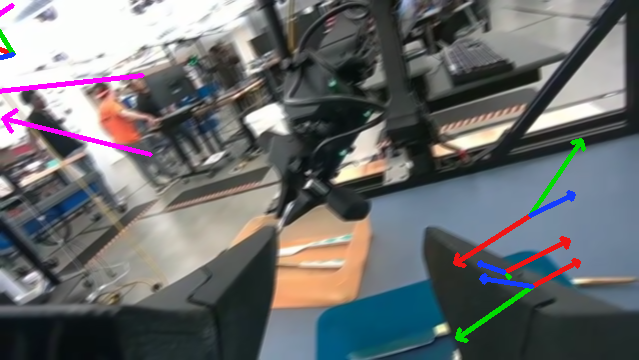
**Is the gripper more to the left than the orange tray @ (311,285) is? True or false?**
False.

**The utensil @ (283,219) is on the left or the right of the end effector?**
My answer: left.

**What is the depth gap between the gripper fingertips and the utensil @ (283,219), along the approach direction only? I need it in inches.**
12.8 inches or so.

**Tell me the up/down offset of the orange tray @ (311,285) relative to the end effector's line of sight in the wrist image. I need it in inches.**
Moving 10.1 inches down aligns it.

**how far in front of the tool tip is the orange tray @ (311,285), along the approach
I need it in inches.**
12.2 inches.

